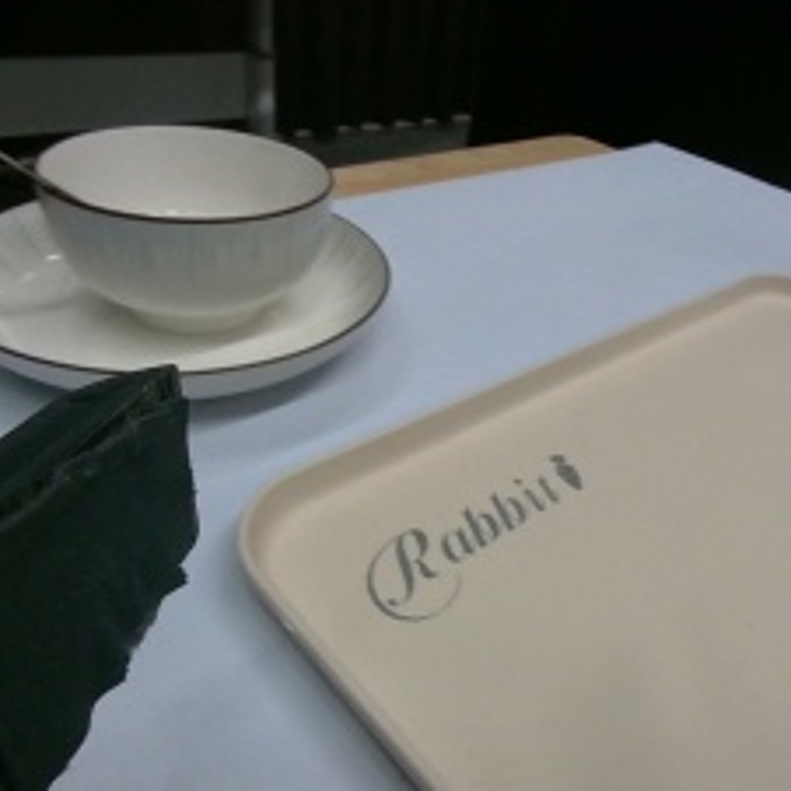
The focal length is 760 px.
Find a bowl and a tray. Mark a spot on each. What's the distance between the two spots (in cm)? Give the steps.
Bowl: at (145, 222), depth ≈ 26.6 cm
Tray: at (614, 589), depth ≈ 24.8 cm
Difference across the image ≈ 20.4 cm
Depth difference = 26.6 - 24.8 = 1.8 cm
Straight-line distance = √(difference across the image² + depth difference²) = √(20.4² + 1.8²) = 20.5 cm
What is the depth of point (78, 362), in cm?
28.9
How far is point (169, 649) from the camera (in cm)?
20.7
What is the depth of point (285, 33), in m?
2.19
